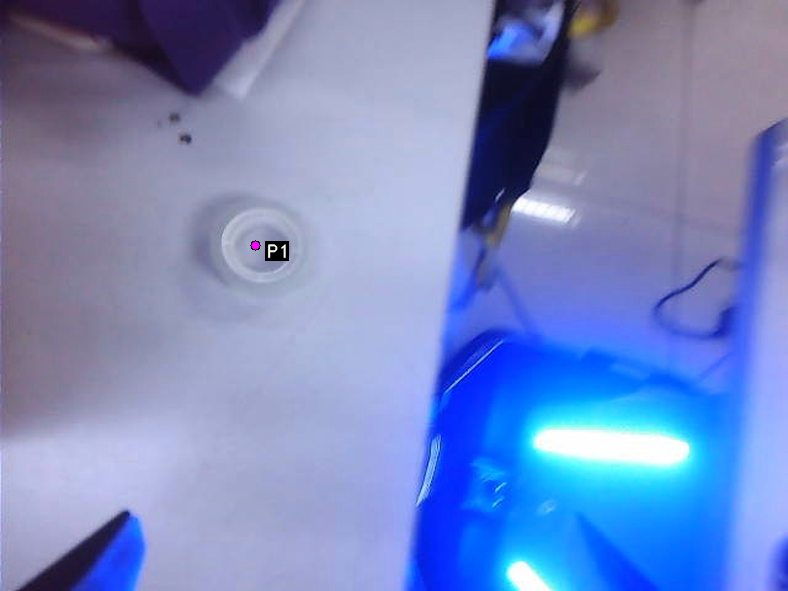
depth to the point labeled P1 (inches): 11
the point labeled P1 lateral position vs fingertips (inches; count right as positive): -3
